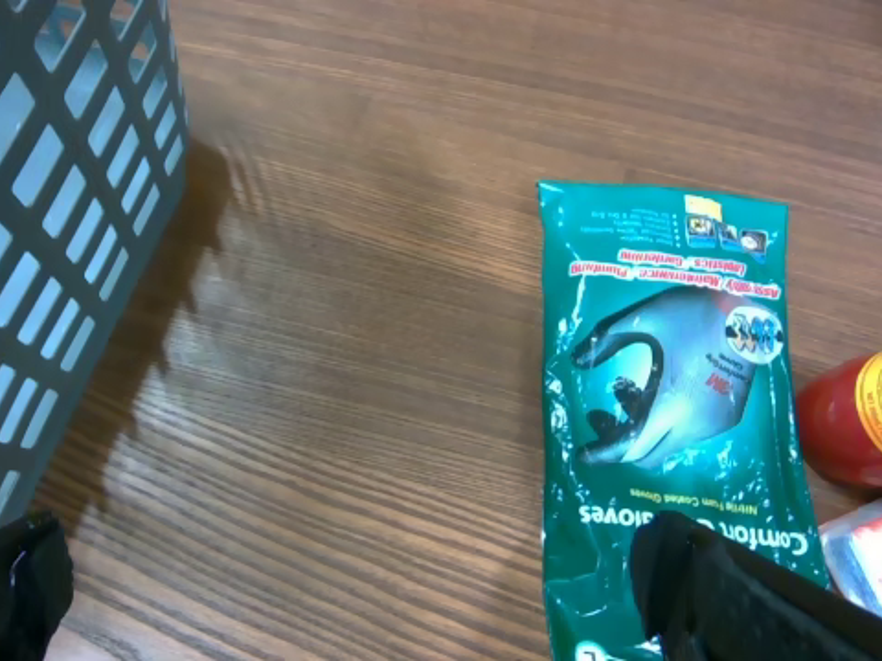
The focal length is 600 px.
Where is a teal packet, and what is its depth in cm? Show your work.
Location: (666, 377)
Opposite edges: (546, 422), (792, 414)
Size in the image = sqrt((792 - 546)^2 + (422 - 414)^2) = 246 px
True size: about 12.3 cm
Depth = focal length * true size / size in the image = 600 * 12.3 / 246 = 30.0 cm
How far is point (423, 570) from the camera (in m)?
0.289
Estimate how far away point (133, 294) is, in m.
0.334
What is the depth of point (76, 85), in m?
0.202
